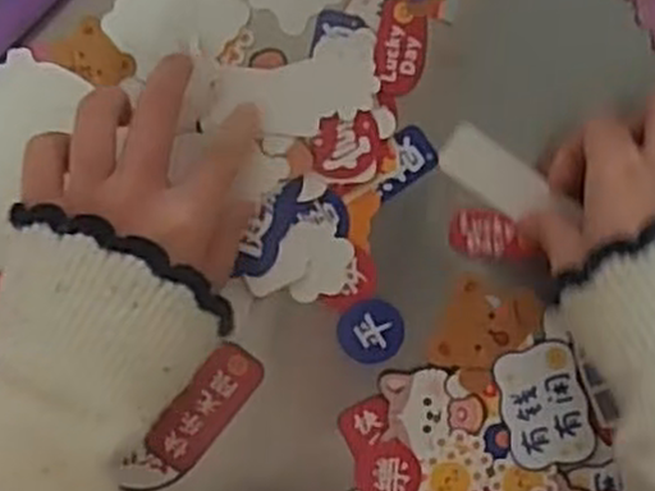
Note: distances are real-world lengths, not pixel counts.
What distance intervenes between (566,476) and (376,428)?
3.44 inches

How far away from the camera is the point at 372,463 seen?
0.420 m

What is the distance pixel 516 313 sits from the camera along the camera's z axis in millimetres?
419

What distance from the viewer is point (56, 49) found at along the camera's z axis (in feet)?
1.357

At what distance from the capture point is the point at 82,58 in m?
0.413

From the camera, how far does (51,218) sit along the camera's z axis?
1.108ft

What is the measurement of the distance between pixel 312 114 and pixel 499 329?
12.6cm

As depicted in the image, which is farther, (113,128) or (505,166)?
(505,166)

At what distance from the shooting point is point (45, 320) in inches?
12.95

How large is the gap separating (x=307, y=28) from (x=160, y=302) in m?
0.149

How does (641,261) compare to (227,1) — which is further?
(227,1)

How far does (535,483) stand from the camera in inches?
16.41

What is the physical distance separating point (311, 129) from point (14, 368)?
0.533 feet

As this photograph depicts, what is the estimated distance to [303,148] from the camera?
1.350ft

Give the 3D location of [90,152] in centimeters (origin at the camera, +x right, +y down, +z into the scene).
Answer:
(-8.7, -3.4, 34.8)

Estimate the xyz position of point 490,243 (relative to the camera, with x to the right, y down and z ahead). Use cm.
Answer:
(7.3, -0.1, 42.0)

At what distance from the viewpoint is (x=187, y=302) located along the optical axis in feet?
1.111

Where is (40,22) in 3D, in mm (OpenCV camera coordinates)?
(-125, -97, 414)

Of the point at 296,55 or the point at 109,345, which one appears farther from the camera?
the point at 296,55

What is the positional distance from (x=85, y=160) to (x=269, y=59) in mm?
106

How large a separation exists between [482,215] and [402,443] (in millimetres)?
108
